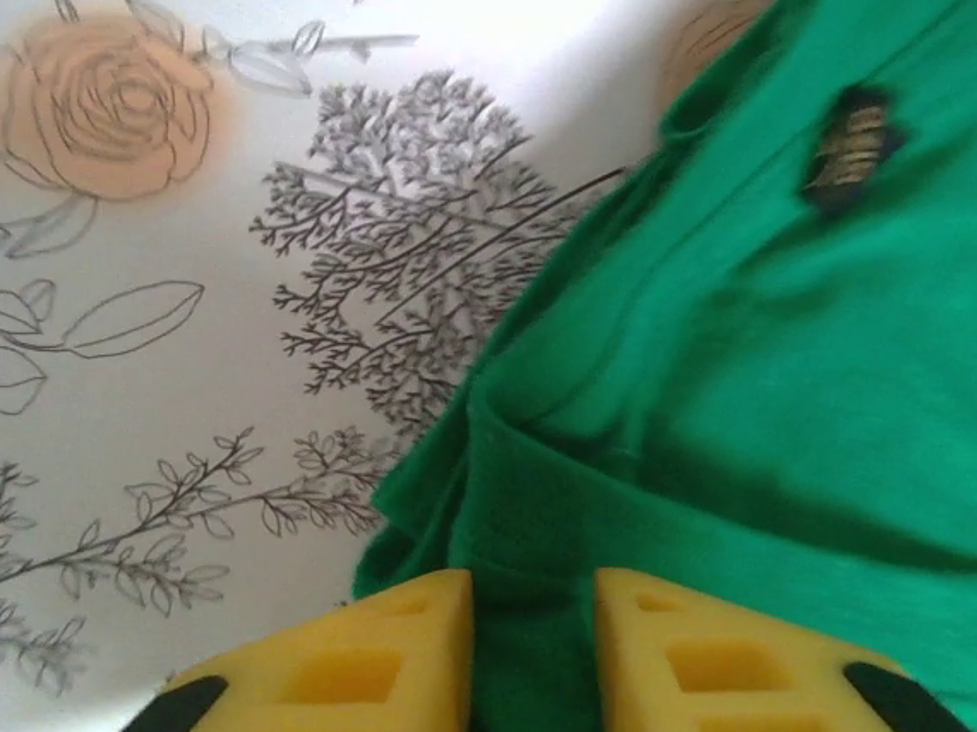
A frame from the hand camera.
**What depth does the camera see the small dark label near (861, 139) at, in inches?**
4.1 inches

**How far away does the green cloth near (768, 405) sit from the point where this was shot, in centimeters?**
11.1 centimeters

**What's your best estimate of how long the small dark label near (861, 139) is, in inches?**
0.8 inches

